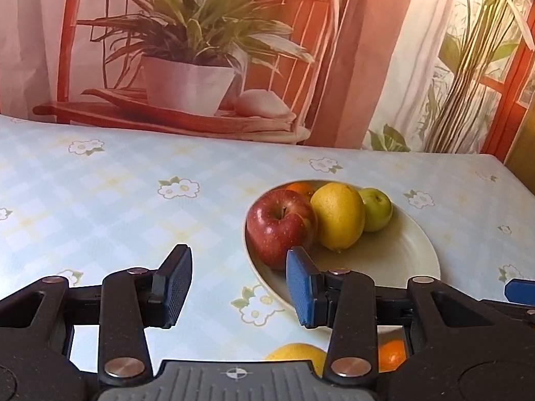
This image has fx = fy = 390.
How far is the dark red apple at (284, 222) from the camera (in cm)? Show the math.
Actual size ≈ 6.2 cm
Endpoints: (251, 247), (310, 204)
Apparent size = √((310 − 251)² + (247 − 204)²) = 73 px
Distance = focal length × actual size ÷ apparent size = 390 × 6.2 ÷ 73 = 33.1 cm
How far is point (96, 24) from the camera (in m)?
0.514
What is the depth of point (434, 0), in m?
0.531
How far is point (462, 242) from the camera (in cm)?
40.6
